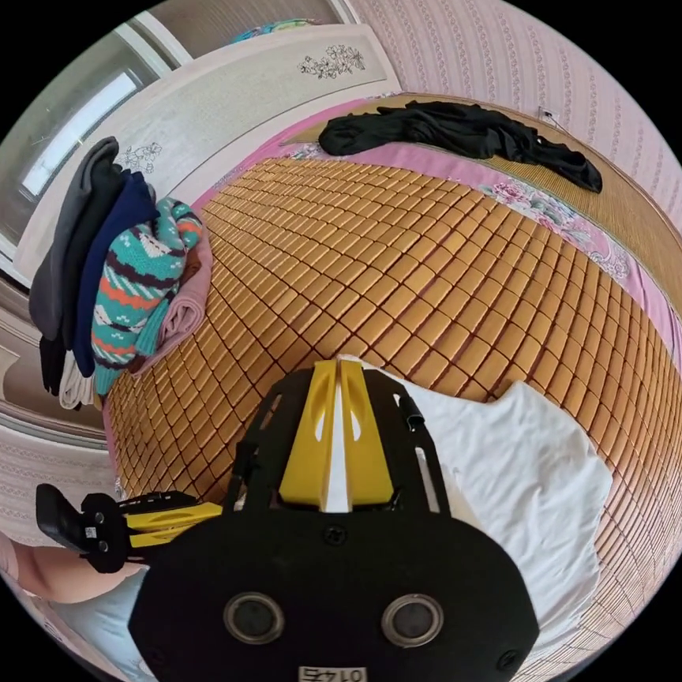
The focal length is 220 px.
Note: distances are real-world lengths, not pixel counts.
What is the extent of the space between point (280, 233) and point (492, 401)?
38.3 centimetres

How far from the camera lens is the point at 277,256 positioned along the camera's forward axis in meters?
0.325

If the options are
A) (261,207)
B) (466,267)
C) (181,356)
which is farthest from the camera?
(261,207)

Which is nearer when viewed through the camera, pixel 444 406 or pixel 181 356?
pixel 444 406

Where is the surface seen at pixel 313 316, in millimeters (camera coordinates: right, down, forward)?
(-31, -29, 256)

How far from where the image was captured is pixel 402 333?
0.222 m

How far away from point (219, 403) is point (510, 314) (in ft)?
1.179

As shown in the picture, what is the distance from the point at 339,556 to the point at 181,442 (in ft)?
1.064

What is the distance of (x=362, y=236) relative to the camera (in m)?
0.291

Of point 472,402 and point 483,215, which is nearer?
point 472,402

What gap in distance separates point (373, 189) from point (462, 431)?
375 mm

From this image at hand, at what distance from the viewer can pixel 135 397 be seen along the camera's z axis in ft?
1.054

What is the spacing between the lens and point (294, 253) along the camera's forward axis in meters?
0.316

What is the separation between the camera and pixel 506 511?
0.411ft

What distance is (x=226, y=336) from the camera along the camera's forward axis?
29.0 cm

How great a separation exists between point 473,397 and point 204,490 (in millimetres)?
325

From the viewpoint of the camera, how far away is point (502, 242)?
235mm

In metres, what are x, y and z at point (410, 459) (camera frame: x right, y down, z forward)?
(0.023, 0.038, 0.064)

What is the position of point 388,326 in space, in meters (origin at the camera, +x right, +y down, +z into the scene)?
(0.050, -0.016, 0.230)

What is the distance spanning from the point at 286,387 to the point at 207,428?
23.0cm

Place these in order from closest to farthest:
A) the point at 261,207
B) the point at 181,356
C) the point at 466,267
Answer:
the point at 466,267
the point at 181,356
the point at 261,207

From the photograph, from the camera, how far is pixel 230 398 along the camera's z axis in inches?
9.73
